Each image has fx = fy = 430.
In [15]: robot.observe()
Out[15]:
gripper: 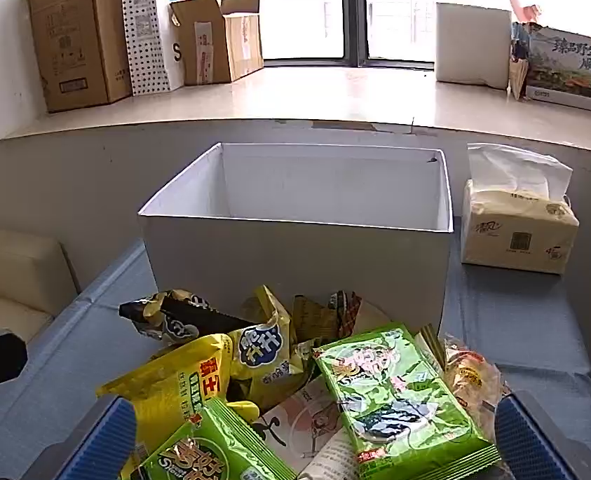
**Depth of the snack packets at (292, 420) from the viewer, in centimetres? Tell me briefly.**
About 29.8 cm from the camera.

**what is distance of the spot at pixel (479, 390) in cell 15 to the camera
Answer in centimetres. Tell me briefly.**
It's about 27.7 cm away.

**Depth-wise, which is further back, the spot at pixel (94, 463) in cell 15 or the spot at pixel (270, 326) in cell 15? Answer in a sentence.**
The spot at pixel (270, 326) in cell 15 is the farther one.

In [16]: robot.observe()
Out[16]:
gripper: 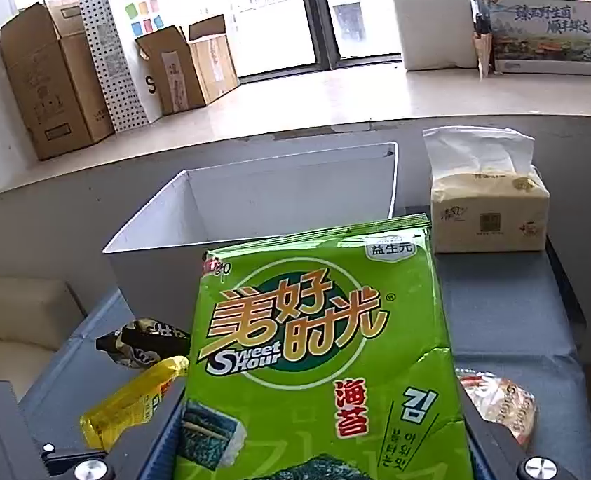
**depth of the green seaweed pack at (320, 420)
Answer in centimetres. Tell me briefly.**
Maybe 9.2 cm.

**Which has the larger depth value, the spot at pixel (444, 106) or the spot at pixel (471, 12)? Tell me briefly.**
The spot at pixel (471, 12) is deeper.

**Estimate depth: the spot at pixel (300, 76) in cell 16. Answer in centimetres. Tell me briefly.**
That's 105.3 cm.

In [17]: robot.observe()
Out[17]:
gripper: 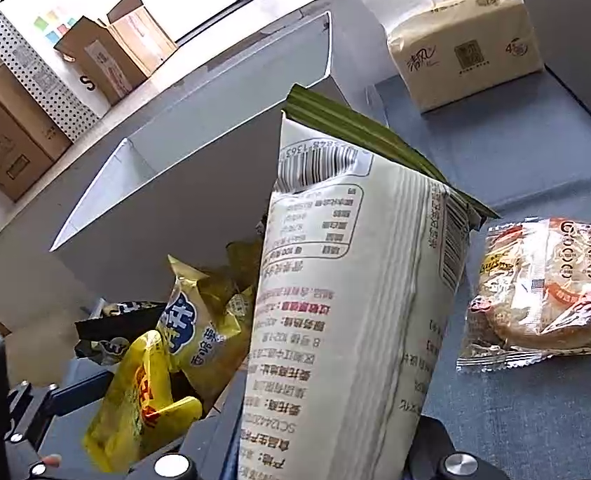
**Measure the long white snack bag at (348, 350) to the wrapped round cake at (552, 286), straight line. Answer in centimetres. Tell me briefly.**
Best guess: 15.2 cm.

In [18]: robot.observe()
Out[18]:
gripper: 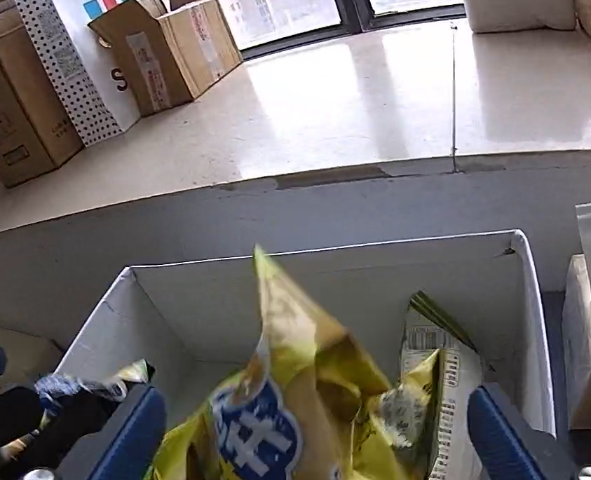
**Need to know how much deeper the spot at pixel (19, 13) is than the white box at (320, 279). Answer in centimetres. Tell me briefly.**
That's about 30.3 cm.

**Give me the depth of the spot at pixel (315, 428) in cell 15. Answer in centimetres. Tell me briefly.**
About 29.2 cm from the camera.

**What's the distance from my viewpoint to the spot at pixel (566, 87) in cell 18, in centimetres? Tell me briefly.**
It's roughly 32.4 cm from the lens.

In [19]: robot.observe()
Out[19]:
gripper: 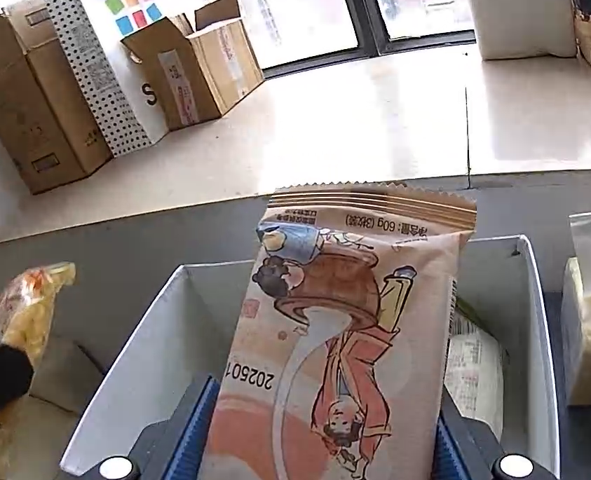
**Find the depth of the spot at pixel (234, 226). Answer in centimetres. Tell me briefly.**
It's 45.6 cm away.

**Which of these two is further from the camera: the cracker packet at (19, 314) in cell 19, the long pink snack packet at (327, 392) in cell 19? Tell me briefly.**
The more distant is the cracker packet.

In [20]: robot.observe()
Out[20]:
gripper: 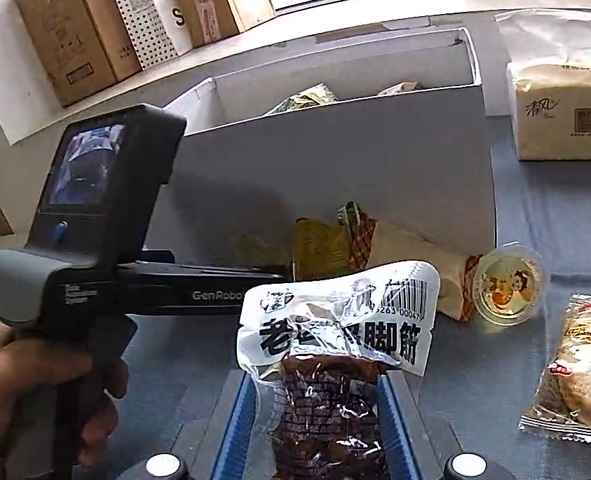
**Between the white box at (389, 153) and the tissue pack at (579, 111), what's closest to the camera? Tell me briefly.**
The nearer one is the white box.

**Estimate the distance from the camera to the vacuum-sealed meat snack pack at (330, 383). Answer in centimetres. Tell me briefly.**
Somewhere near 12.0 cm.

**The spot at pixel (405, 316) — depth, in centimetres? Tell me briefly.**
I'd estimate 13.5 cm.

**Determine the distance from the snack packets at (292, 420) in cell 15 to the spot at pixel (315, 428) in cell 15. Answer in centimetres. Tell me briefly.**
Around 1.8 cm.

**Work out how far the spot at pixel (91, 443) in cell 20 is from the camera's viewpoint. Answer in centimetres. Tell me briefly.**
Maybe 19.1 cm.

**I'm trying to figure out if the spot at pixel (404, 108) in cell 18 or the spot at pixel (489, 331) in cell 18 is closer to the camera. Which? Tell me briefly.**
The spot at pixel (489, 331) in cell 18 is closest.

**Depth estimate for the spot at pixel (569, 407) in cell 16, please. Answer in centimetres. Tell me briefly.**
26.9 cm.

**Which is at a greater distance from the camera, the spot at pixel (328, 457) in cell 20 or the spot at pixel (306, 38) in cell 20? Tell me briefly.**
It would be the spot at pixel (306, 38) in cell 20.

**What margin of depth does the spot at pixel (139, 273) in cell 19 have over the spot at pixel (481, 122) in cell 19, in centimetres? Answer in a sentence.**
The spot at pixel (139, 273) in cell 19 is 15.7 cm farther back.

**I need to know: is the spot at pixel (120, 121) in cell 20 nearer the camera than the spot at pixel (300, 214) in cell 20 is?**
yes

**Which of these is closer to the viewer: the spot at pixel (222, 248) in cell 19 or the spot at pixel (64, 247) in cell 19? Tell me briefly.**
That would be the spot at pixel (222, 248) in cell 19.

